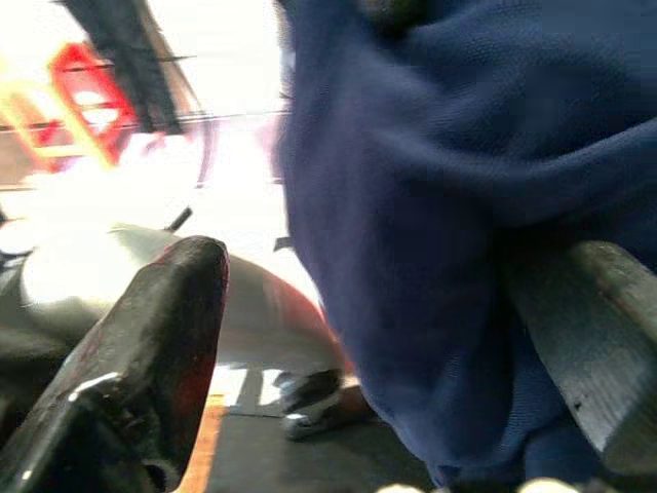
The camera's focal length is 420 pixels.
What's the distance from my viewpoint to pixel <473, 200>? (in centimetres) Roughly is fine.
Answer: 7
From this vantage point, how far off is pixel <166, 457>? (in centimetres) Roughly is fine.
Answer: 6
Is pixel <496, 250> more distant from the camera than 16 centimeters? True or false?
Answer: False
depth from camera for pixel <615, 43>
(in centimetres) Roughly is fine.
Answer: 6
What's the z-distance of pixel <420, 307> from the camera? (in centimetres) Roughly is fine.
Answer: 9
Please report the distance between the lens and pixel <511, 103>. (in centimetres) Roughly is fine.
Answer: 7
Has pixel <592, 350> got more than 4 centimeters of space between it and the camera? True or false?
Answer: True
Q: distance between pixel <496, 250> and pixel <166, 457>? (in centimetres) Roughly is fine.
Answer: 8
